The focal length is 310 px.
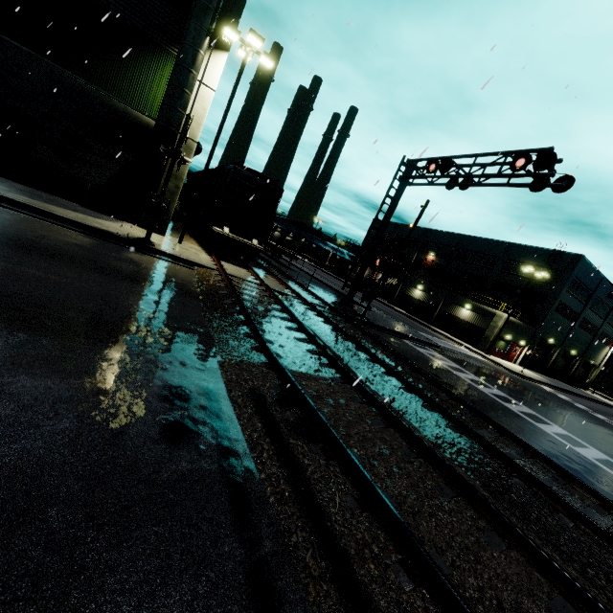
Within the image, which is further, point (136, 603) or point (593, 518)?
point (593, 518)

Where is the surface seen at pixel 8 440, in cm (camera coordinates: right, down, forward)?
(-272, 122, 279)

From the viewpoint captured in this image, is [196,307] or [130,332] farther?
[196,307]

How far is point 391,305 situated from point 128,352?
44245 millimetres

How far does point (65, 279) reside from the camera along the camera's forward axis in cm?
658

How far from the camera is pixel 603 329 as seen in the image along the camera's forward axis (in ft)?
151

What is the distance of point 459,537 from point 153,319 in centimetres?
641

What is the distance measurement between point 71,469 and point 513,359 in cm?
4537

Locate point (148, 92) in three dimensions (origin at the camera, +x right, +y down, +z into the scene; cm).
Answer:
(-713, -969, 1388)

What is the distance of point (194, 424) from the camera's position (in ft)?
13.2

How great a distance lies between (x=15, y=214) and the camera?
31.3 feet

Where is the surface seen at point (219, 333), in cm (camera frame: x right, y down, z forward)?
(-206, 65, 727)

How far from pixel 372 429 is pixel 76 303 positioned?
6049 millimetres

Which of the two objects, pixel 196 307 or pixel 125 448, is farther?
pixel 196 307

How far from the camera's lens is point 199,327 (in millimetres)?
7219

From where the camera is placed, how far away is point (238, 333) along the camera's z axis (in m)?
7.56

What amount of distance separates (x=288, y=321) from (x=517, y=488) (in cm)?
731

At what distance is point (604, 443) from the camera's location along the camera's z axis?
1495cm

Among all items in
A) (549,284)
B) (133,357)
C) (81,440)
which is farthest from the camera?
(549,284)

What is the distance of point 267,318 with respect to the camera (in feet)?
32.7

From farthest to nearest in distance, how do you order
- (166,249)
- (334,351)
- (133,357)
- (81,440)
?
1. (166,249)
2. (334,351)
3. (133,357)
4. (81,440)

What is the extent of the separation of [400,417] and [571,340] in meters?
49.9

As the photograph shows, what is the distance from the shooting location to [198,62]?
1316 centimetres
